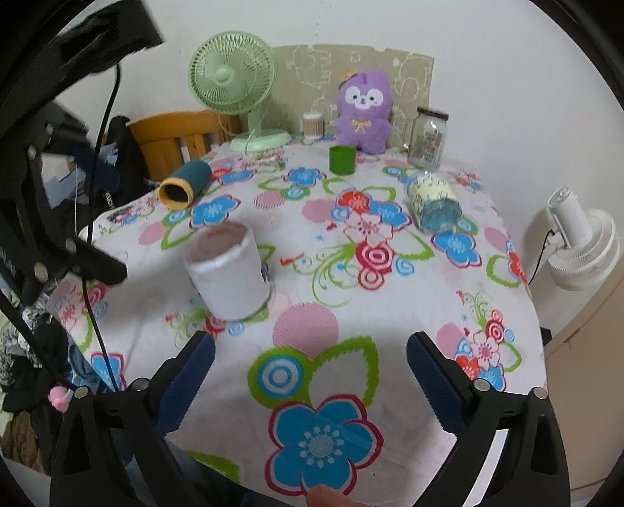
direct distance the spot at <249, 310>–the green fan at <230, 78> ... 0.48 m
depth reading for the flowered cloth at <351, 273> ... 0.25 m
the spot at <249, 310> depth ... 0.21 m
